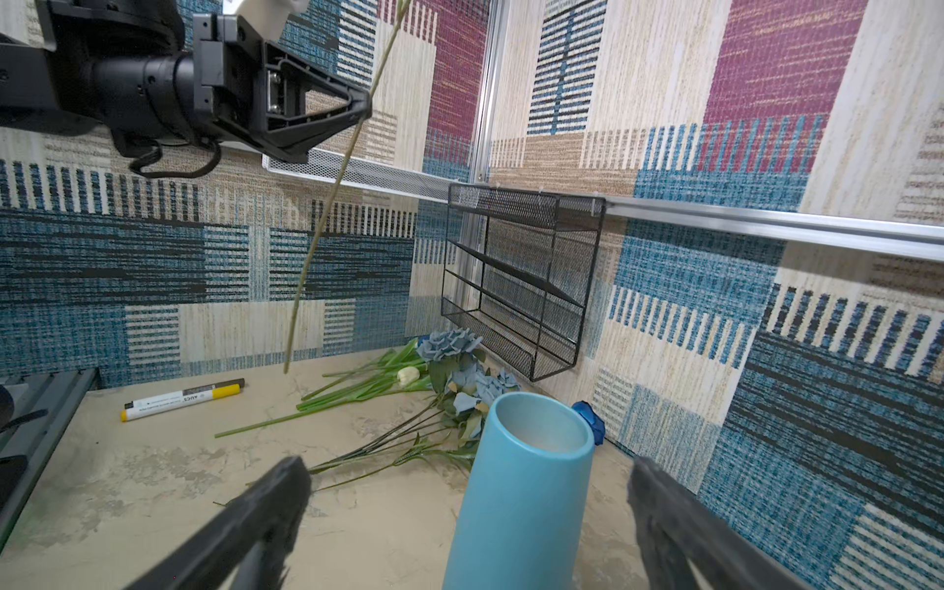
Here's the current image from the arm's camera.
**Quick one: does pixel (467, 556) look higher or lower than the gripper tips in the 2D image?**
lower

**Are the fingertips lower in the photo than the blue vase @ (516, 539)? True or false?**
false

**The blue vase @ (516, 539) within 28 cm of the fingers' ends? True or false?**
true

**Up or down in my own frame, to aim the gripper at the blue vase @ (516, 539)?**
down

